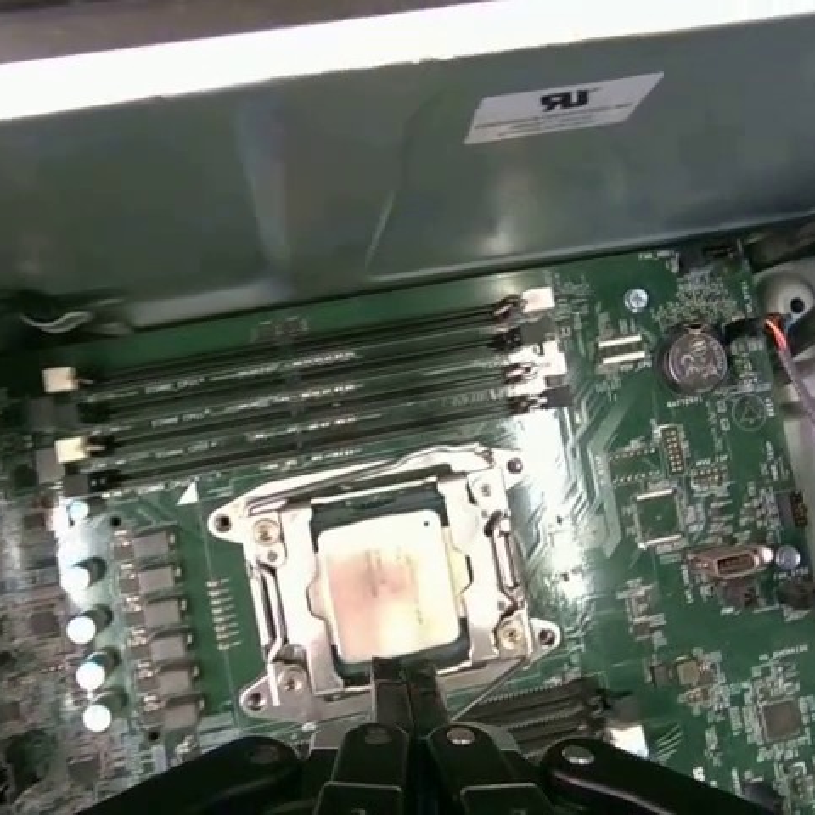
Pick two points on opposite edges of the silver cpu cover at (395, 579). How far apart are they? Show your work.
Real size ~ 8.3 cm
Edge pixels: (255, 608), (517, 555)
Size in pixels = sqrt((517 - 255)**2 + (608 - 555)**2) = 267 px
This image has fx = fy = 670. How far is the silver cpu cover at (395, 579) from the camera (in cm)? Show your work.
Depth = focal length * real size / size in pixels = 670 * 8.3 / 267 = 20.8 cm
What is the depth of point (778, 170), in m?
0.173
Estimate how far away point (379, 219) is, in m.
0.157
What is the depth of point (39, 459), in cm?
20.0
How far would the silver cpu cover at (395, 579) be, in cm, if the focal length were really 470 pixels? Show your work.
Depth = focal length * real size / size in pixels = 470 * 8.3 / 267 = 14.6 cm
